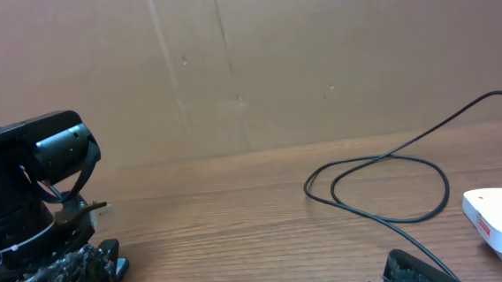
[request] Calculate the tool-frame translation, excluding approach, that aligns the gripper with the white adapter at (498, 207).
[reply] Right 255 mm, down 95 mm
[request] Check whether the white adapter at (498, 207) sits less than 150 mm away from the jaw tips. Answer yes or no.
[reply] No
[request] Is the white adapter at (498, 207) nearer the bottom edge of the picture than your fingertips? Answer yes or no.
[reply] No
